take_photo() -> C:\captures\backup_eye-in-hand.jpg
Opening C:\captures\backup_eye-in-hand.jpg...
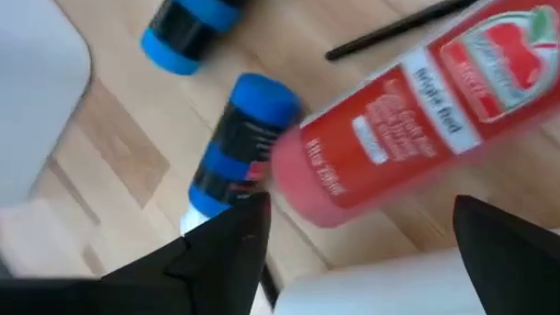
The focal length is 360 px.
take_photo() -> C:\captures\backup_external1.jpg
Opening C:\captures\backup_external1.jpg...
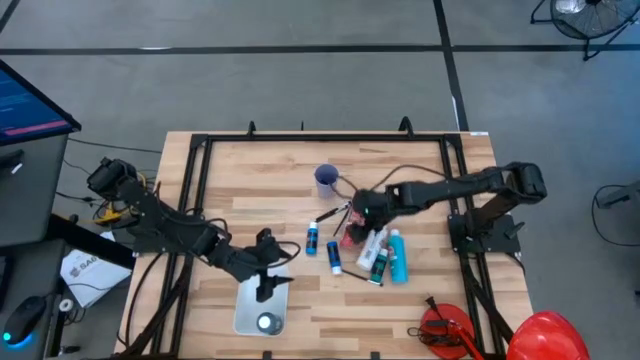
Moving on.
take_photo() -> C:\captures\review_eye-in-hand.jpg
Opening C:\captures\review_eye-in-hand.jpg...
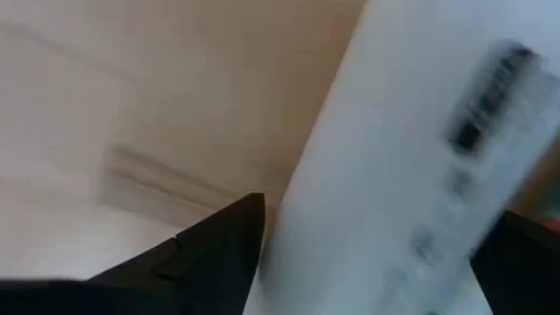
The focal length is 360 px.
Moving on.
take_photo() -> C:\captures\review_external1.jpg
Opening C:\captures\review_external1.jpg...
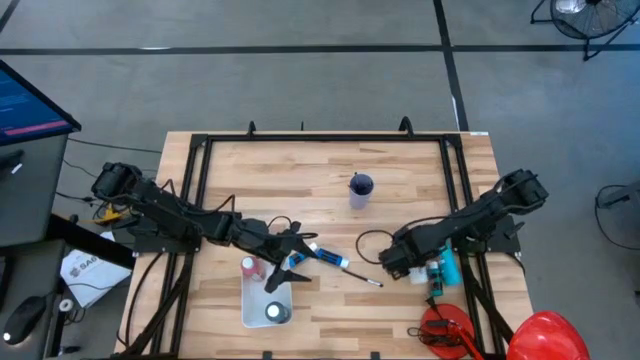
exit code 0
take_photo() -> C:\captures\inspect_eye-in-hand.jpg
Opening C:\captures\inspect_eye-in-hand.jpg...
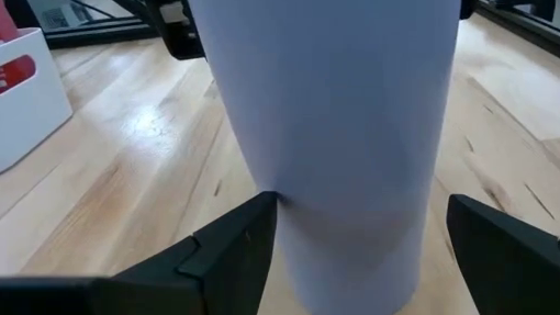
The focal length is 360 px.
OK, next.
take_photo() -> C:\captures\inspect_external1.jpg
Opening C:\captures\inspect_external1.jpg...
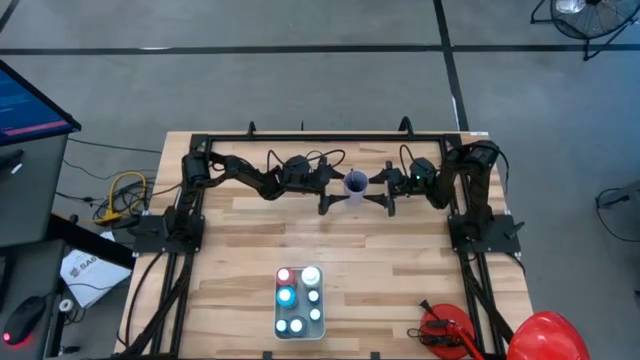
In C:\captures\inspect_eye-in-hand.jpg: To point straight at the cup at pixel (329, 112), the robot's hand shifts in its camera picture up.
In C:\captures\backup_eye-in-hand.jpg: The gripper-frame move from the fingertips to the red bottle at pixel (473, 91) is 1.4 inches to the right, 1.3 inches up and 0.7 inches forward.
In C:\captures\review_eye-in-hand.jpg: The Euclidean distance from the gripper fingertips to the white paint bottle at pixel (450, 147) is 1.9 inches.
